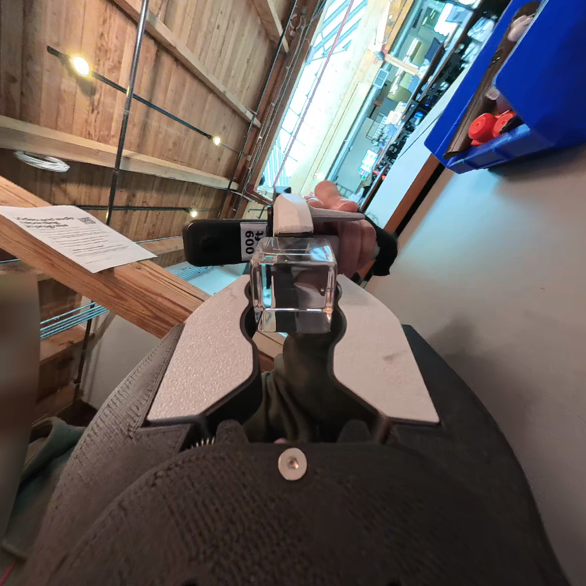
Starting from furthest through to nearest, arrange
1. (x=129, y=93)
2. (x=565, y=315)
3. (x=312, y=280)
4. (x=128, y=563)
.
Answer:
(x=129, y=93) → (x=565, y=315) → (x=312, y=280) → (x=128, y=563)

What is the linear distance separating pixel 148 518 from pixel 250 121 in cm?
531.9

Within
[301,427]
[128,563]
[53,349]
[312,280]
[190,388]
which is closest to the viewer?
[128,563]

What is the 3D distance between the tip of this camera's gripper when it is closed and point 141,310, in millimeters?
906

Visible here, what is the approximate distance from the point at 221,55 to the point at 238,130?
125.9 centimetres

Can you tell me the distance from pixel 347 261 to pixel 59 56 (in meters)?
3.117

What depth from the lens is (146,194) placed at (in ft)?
11.322

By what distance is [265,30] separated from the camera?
12.831 ft

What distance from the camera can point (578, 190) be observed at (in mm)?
200

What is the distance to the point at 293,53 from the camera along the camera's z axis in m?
4.260

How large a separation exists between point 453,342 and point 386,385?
8.52 inches

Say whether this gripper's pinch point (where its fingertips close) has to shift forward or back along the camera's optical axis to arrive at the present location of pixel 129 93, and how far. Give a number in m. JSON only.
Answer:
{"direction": "forward", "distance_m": 1.987}

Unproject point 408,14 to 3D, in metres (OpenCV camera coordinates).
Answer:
(2.133, -5.128, 4.527)

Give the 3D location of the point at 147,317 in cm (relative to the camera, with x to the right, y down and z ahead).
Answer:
(-51.9, 8.9, 87.6)

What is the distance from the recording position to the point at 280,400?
1.142ft

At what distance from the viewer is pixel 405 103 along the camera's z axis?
15.694 ft

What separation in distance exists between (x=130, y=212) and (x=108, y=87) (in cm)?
140.5

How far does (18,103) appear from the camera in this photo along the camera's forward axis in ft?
6.162

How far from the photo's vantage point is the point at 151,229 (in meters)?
3.921

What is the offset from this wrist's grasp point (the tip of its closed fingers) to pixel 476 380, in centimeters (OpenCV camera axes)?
(14.5, 7.7, 4.9)

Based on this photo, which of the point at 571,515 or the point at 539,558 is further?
the point at 571,515

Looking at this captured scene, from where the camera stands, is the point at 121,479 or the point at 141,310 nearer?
the point at 121,479

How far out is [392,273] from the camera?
540 mm

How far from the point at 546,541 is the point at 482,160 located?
388 millimetres

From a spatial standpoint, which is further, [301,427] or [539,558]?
[301,427]

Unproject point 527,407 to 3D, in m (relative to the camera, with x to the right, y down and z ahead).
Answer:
(0.143, 0.070, 0.150)

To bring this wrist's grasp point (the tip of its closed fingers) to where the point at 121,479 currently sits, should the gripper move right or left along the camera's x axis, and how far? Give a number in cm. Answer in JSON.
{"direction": "left", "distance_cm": 3.6}
